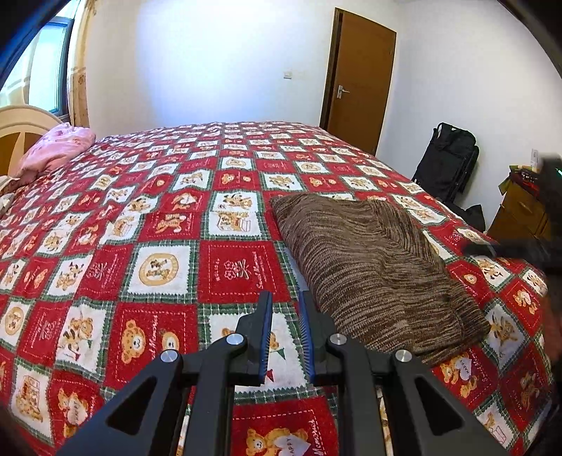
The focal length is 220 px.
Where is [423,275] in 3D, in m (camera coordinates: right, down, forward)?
(0.171, 0.041, 0.221)

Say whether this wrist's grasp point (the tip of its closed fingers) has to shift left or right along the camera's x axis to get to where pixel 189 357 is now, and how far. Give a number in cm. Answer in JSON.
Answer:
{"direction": "left", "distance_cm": 3.4}

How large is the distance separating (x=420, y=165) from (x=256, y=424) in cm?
238.9

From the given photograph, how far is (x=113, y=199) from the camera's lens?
351 millimetres

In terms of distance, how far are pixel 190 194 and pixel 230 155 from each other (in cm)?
24.0

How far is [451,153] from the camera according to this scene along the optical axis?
1.404 m

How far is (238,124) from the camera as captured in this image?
3.695 feet

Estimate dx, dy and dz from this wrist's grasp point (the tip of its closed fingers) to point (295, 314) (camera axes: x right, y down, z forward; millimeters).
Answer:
(12, 36, 70)

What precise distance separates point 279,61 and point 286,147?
1.824 meters

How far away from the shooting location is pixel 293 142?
2.485 ft

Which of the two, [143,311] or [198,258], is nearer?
[143,311]

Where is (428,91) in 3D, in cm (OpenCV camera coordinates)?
(159.2, -165.2, 151.2)

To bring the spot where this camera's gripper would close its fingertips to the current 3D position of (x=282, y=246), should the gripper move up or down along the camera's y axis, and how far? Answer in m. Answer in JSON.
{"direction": "up", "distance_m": 0.029}

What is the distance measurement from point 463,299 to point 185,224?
0.390m

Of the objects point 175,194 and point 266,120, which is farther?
point 266,120

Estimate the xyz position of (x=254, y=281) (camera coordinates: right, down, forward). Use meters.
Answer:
(-0.031, 0.043, 0.228)

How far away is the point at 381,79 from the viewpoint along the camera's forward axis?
1.915 meters

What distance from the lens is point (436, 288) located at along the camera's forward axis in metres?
0.205

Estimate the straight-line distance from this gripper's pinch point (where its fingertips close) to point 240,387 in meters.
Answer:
0.086

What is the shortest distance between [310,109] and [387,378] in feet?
8.379

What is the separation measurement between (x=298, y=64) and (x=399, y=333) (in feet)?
8.299

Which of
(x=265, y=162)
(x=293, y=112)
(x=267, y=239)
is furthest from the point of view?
(x=293, y=112)

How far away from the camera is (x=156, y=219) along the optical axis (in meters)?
0.297

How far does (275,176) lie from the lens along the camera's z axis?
470mm

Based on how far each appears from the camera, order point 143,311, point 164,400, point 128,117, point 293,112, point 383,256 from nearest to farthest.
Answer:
point 164,400 → point 143,311 → point 383,256 → point 128,117 → point 293,112

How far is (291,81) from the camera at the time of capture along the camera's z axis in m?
1.830
